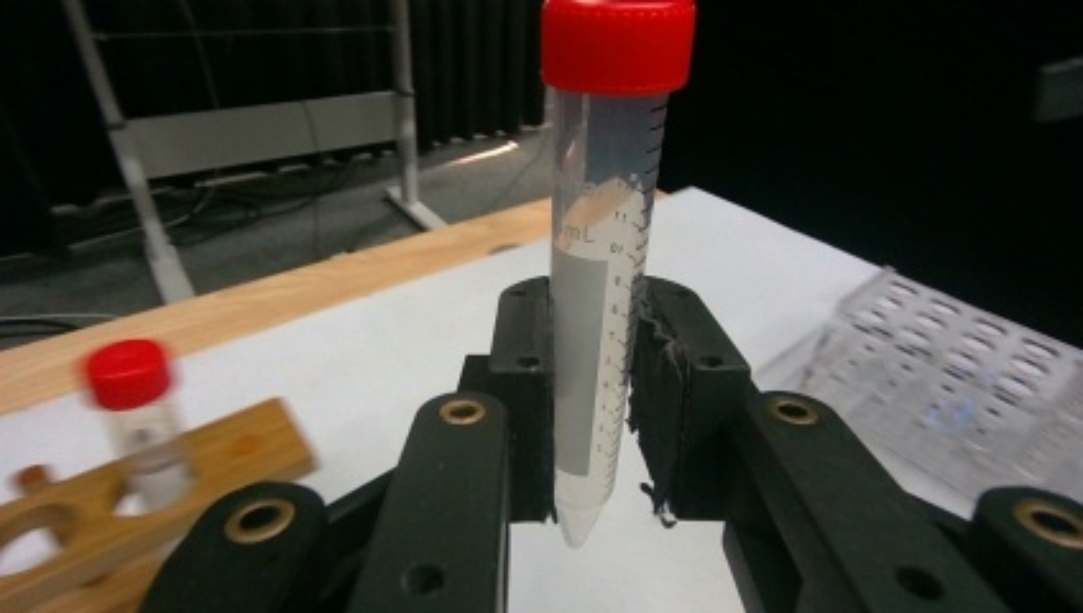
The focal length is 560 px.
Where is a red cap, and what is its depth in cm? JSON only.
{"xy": [614, 44], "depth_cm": 6.1}
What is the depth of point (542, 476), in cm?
7.7
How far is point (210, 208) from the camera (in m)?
1.809
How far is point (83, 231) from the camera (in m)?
1.640
